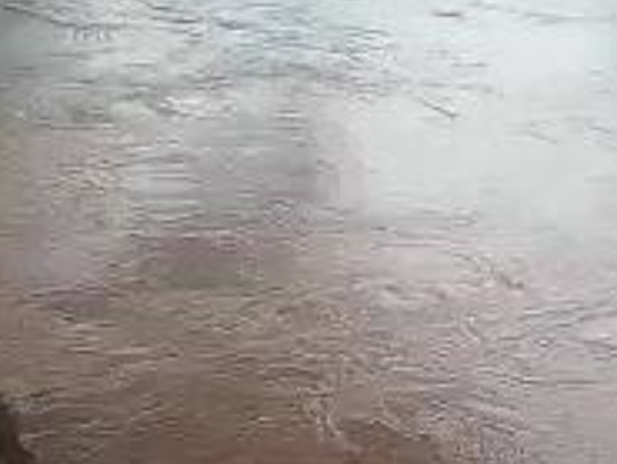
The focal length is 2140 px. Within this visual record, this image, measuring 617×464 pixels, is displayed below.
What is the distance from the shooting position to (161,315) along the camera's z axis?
22.5 ft

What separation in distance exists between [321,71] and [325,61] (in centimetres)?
19

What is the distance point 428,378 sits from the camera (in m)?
6.59

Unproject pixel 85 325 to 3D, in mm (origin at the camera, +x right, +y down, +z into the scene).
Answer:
(-701, 294, 6731)

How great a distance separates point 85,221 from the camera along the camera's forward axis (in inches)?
302

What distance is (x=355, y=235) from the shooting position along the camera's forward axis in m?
7.80

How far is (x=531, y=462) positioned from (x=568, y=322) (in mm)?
1127

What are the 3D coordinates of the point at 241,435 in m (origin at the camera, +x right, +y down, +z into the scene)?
(-0.19, 0.58, 6.08)

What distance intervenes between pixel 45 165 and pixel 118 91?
1098 millimetres

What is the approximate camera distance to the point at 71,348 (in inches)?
257

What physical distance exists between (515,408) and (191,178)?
220 centimetres

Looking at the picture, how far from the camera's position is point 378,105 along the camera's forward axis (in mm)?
9510

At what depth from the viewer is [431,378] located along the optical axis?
6.60m

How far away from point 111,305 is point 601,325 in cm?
165

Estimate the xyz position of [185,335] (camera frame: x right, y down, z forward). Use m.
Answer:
(-0.39, 0.33, 6.73)

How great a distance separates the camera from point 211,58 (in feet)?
32.6

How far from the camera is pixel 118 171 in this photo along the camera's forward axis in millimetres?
8242

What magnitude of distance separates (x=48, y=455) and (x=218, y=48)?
454 cm
